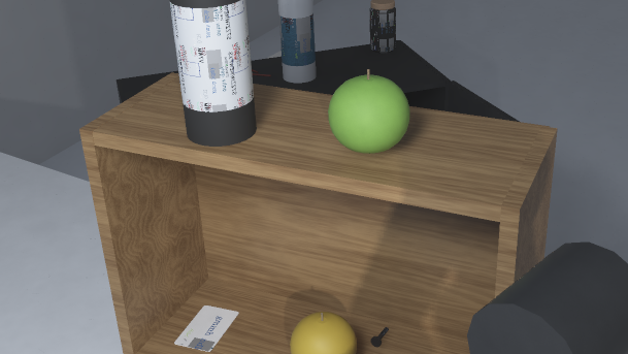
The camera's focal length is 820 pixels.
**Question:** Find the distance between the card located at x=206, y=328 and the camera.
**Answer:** 111.2 cm

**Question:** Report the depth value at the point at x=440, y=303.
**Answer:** 105.2 cm

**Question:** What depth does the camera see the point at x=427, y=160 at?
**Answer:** 82.5 cm

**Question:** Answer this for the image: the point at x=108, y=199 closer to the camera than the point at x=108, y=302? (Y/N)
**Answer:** Y

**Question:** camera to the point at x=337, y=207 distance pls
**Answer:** 105.4 cm

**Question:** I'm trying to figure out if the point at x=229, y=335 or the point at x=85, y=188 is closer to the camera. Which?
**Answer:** the point at x=229, y=335

